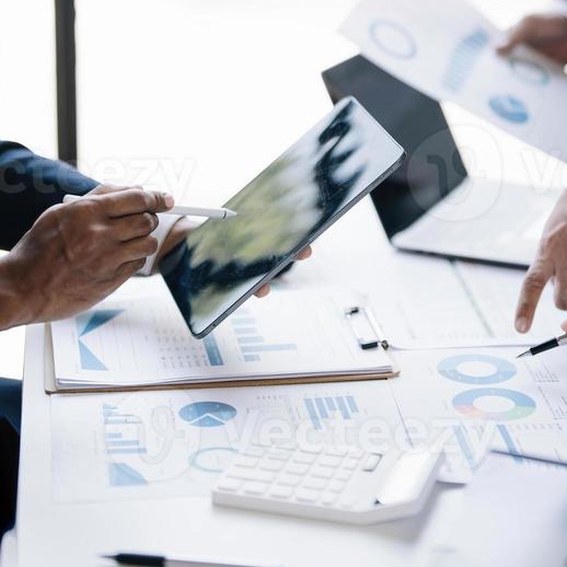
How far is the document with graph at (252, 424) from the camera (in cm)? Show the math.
Opposite edges: (51, 447), (404, 431)
Actual span ~ 36.9 cm
Span in the image = sqrt((404 - 51)**2 + (447 - 431)**2) = 353 px
Focal length ~ 1170 px
Distance from the camera = focal length * actual span / span in the image = 1170 * 36.9 / 353 = 122.3 cm
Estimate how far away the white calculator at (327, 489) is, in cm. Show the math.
Opposite edges: (212, 495), (437, 479)
Actual span ~ 21.3 cm
Span in the image = sqrt((437 - 212)**2 + (495 - 479)**2) = 226 px
Distance from the camera = focal length * actual span / span in the image = 1170 * 21.3 / 226 = 110.3 cm
